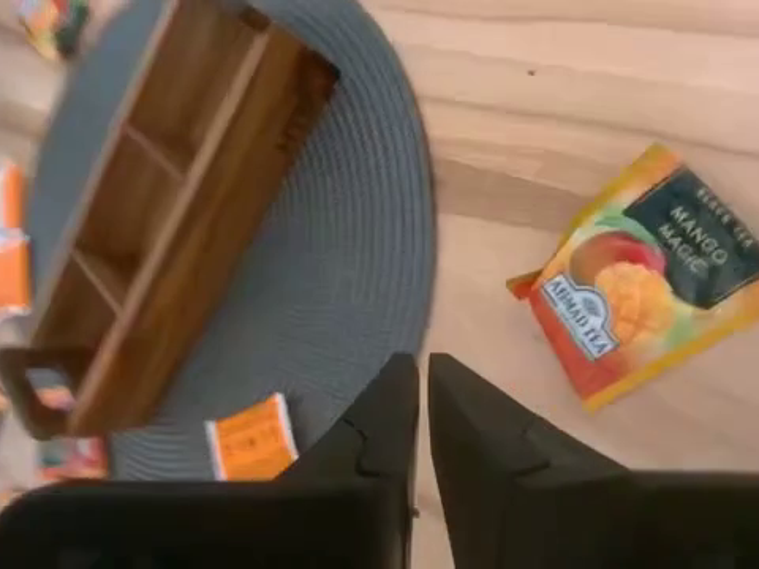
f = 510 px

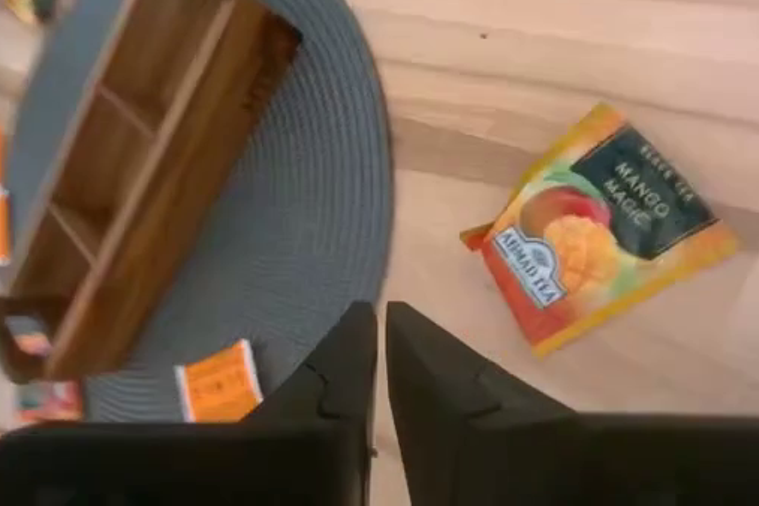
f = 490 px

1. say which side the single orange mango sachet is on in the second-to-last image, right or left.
right
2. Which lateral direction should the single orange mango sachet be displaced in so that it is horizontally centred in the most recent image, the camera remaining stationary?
left
